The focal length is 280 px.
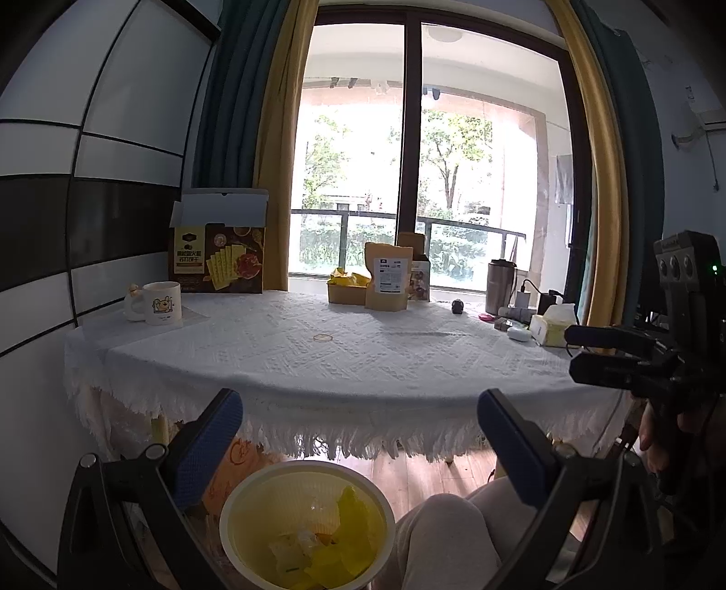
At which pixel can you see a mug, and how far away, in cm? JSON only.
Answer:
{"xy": [160, 302], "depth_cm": 49.3}

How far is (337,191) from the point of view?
2.186 meters

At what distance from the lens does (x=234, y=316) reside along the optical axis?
0.618 metres

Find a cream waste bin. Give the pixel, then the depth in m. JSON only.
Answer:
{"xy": [308, 532], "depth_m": 0.283}

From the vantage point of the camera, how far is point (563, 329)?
1.683ft

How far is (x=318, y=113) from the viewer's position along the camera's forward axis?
1.972 metres

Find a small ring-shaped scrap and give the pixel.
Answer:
(322, 337)

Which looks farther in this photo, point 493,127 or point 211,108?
point 493,127

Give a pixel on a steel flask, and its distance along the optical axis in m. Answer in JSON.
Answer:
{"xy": [500, 281], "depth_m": 0.762}

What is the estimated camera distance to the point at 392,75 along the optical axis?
1.706 meters

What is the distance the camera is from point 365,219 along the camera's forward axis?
236.5cm

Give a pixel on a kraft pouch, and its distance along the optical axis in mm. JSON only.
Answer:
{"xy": [388, 283], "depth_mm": 768}

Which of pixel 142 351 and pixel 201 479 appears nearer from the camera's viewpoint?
pixel 201 479

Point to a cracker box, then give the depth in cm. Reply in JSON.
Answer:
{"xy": [217, 258], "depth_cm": 79.2}

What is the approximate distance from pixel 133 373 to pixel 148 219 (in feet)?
2.101

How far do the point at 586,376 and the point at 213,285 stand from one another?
36.18 inches

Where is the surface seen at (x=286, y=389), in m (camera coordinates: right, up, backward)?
(-0.102, -0.126, -0.352)

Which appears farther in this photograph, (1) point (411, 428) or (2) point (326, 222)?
(2) point (326, 222)

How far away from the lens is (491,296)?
2.589ft

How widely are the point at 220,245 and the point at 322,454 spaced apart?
0.692 m

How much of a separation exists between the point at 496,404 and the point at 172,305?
0.635 meters

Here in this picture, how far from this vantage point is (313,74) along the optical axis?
1.787 meters

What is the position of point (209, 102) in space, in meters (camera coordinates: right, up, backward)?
(-0.591, 0.764, -0.785)
